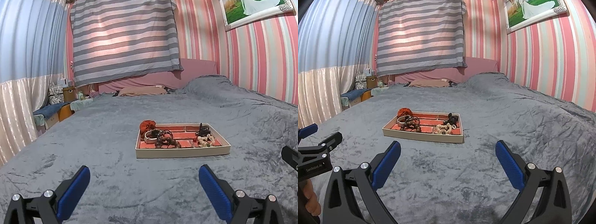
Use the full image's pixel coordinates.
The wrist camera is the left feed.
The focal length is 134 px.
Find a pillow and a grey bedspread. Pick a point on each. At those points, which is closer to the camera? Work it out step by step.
Pillow: at (143, 91), depth ≈ 184.2 cm
Grey bedspread: at (111, 153), depth ≈ 45.5 cm
Comparison: 45.5 < 184.2
Closer: grey bedspread
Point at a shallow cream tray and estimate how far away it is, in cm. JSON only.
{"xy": [182, 152], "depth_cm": 40.4}
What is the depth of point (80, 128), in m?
0.703
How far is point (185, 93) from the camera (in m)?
1.721
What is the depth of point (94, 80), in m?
1.947
